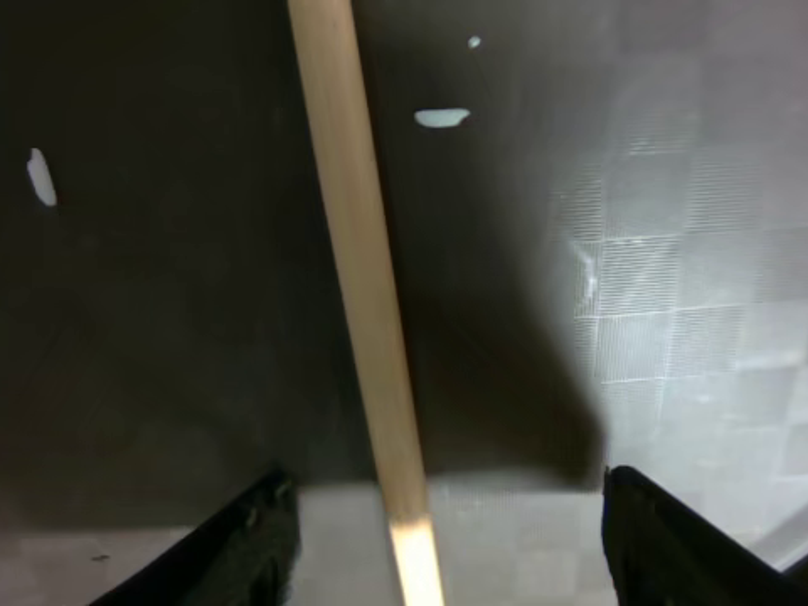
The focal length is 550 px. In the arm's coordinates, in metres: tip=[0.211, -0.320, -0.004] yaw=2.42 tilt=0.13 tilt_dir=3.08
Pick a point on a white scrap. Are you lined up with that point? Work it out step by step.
White scrap: pixel (37, 165)
Where the gripper would land: (438, 497)
Offset right in the image ≈ -0.052 m
Offset up in the image ≈ 0.056 m
Image right, in the arm's axes = (cos(yaw), sin(yaw)) = (cos(2.42), sin(2.42)) = (-0.751, 0.661)
Image up, in the arm's axes = (-sin(yaw), cos(yaw)) = (-0.661, -0.751)
Move = offset right × image right + offset up × image up = -0.052 × (-0.751, 0.661) + 0.056 × (-0.661, -0.751) = (0.002, -0.076) m
Goal = tip + move = (0.211, -0.320) + (0.002, -0.076) = (0.213, -0.396) m
Distance to move = √(0.002² + (-0.076)²) = 0.076 m
Lined up (within 0.02 m)? 0.076 ≥ 0.02, so no
